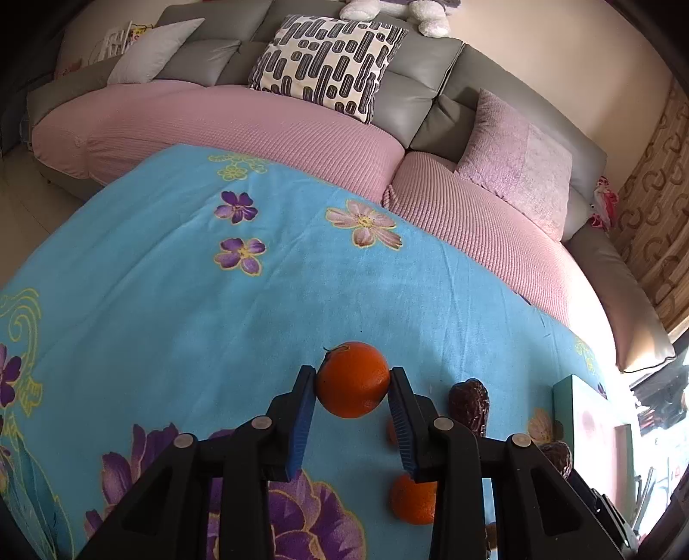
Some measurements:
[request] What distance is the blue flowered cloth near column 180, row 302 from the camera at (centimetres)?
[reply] roughly 15 centimetres
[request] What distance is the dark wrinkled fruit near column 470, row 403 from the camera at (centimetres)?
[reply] roughly 17 centimetres
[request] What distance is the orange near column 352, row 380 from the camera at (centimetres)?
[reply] roughly 11 centimetres
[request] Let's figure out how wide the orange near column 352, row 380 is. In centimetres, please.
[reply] roughly 3 centimetres
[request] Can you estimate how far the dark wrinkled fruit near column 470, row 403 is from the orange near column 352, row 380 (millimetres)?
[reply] roughly 113 millimetres
